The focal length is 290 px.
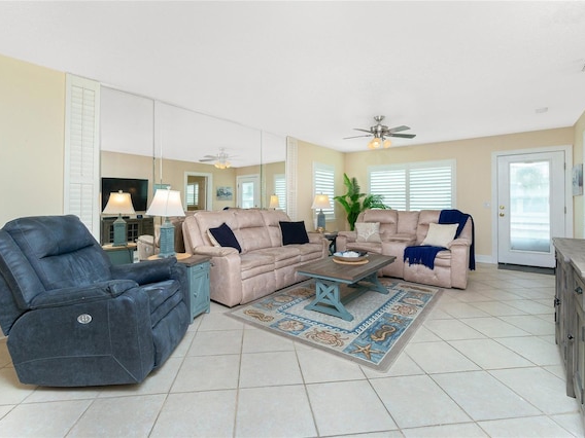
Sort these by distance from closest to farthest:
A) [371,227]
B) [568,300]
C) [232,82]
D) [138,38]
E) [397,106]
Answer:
[568,300], [138,38], [232,82], [397,106], [371,227]

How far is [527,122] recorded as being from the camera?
444cm

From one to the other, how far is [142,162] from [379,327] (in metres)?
3.14

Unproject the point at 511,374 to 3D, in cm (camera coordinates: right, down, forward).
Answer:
(143, 102, 188)

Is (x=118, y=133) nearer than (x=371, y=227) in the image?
Yes

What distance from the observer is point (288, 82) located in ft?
9.81

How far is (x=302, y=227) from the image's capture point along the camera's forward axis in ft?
15.4

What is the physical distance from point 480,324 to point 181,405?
258 centimetres

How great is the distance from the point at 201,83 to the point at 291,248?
2368 mm

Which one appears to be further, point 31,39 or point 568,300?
point 31,39

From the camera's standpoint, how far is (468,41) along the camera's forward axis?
2228 millimetres

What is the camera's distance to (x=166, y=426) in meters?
1.46

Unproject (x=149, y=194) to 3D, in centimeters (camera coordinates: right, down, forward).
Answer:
(-169, -29, 340)

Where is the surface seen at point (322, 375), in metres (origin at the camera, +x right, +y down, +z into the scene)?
(0.20, 1.03, 1.88)

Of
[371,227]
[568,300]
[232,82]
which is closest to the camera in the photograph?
[568,300]

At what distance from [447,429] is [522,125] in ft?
16.5

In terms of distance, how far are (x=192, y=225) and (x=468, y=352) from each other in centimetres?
300

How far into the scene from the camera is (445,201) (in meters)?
5.81

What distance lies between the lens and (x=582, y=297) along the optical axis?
135 centimetres

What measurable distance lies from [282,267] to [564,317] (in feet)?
8.79

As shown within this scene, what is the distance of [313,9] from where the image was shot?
1856mm

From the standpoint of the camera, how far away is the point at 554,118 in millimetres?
4233

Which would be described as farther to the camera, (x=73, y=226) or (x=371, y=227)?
(x=371, y=227)
